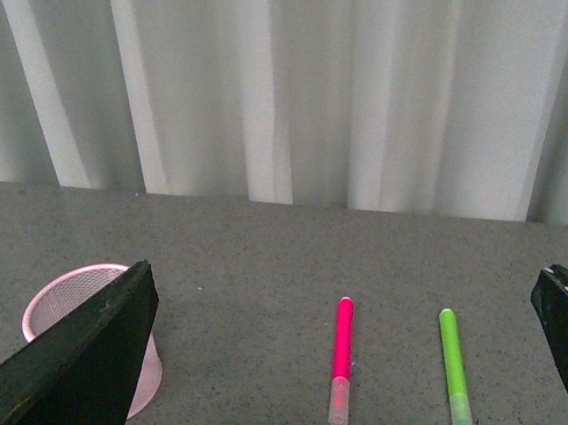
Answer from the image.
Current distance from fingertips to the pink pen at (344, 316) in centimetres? About 37.1 centimetres
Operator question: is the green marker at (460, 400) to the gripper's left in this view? Nope
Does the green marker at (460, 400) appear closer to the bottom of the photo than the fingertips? Yep
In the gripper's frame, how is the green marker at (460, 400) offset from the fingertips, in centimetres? Right: 12.1 centimetres, down: 27.4 centimetres and forward: 15.4 centimetres
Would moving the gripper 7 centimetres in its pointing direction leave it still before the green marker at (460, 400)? Yep
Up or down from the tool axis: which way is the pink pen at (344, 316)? Down
